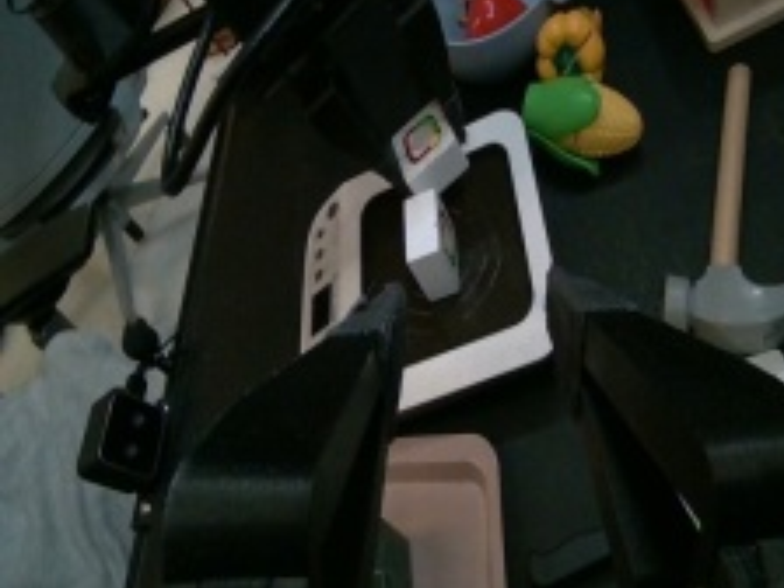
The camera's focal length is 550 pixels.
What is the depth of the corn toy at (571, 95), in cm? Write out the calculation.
Physical span ≈ 5.4 cm
Opposite edges: (521, 115), (600, 84)
Span in pixels = √((600 − 521)² + (115 − 84)²) = 85 px
Distance = focal length × physical span ÷ span in pixels = 550 × 5.4 ÷ 85 = 34.9 cm
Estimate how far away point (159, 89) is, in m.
2.230
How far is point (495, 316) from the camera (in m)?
0.327
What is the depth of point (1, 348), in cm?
153.5
